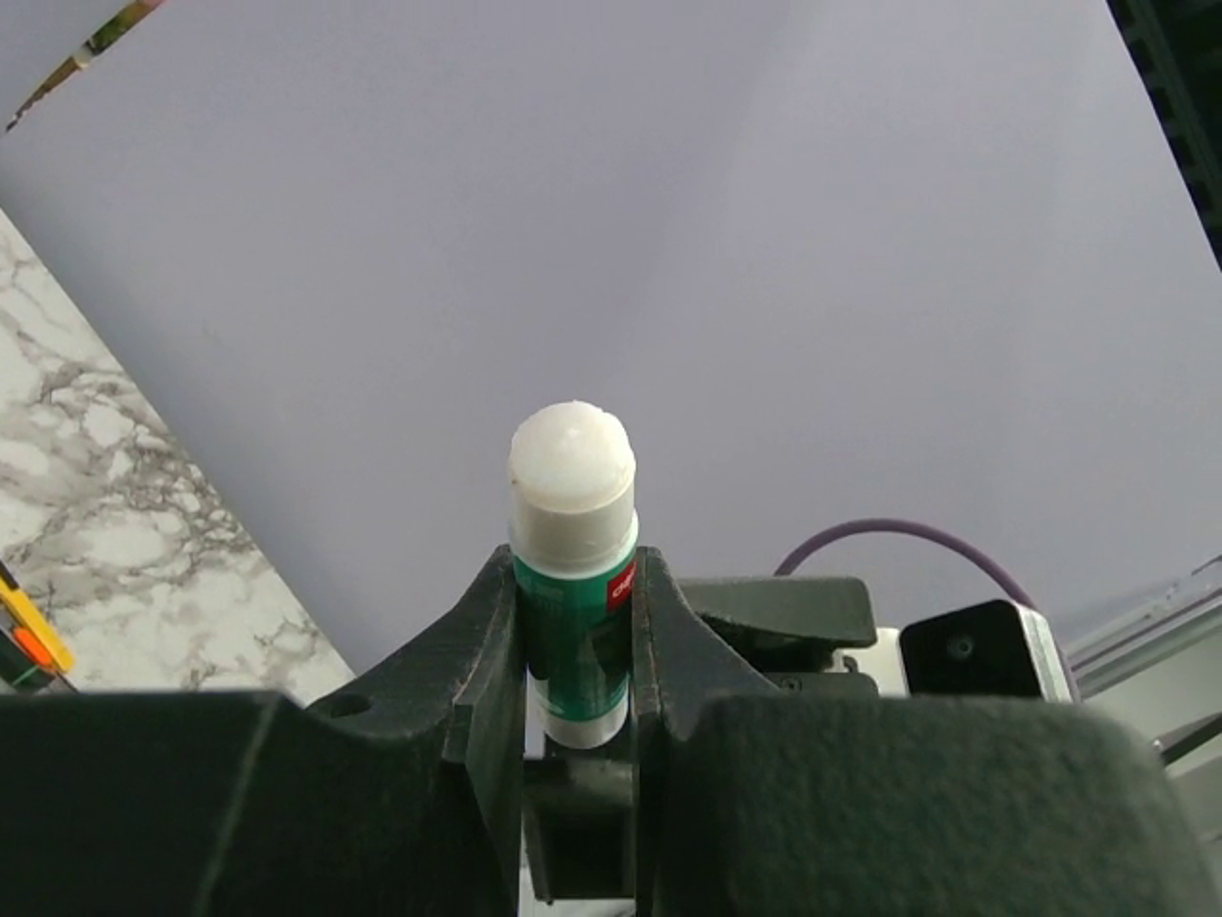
width of the glue stick? Measure in centimetres. -> 1.8 centimetres
